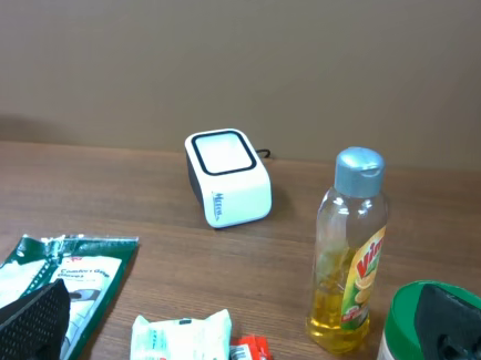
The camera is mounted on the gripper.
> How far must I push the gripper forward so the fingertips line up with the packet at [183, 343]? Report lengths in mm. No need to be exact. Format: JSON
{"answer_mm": 119}
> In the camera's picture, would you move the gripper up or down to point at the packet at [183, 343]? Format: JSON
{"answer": "down"}
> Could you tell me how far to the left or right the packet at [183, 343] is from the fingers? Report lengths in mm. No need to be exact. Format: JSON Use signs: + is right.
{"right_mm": -45}
